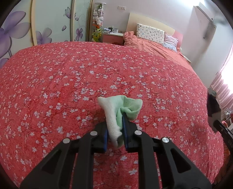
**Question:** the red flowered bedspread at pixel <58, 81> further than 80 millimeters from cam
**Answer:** yep

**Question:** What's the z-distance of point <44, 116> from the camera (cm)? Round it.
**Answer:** about 10 centimeters

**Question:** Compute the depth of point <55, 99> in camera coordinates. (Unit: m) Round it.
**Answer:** about 0.13 meters

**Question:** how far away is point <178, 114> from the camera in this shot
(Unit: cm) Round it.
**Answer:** about 15 centimeters

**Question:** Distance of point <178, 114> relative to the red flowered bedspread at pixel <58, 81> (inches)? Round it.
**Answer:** about 10 inches

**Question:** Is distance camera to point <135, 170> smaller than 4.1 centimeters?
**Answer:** nope

